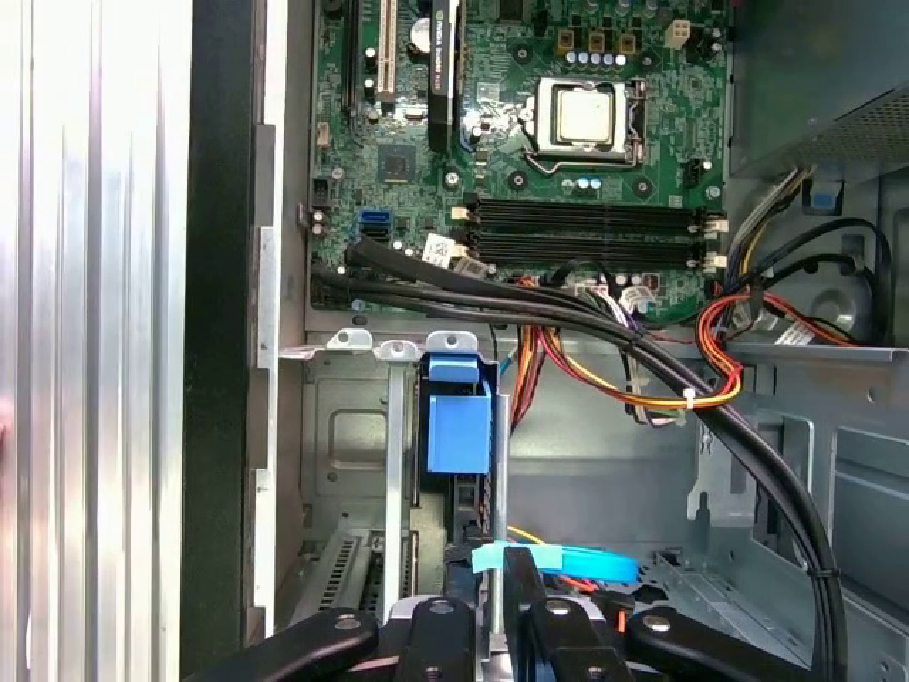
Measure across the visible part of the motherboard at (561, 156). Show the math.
Real span ≈ 24.5 cm
Edges: (314, 152), (723, 160)
Apparent span = √((723 - 314)² + (160 - 152)²) = 409 px
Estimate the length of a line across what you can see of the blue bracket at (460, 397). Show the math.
Real span ≈ 3.9 cm
Edges: (460, 355), (460, 472)
Apparent span = 472 - 355 = 117 px
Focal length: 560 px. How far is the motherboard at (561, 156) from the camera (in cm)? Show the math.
Distance = focal length × real span / apparent span = 560 × 24.5 / 409 = 33.5 cm
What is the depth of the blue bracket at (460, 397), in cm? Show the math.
Distance = focal length × real span / apparent span = 560 × 3.9 / 117 = 18.7 cm
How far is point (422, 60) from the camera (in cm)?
32.5
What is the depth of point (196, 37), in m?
0.17
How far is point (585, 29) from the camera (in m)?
0.33
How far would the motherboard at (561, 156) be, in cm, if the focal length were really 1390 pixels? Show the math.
Distance = focal length × real span / apparent span = 1390 × 24.5 / 409 = 83.3 cm
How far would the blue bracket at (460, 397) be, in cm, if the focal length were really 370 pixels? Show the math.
Distance = focal length × real span / apparent span = 370 × 3.9 / 117 = 12.3 cm
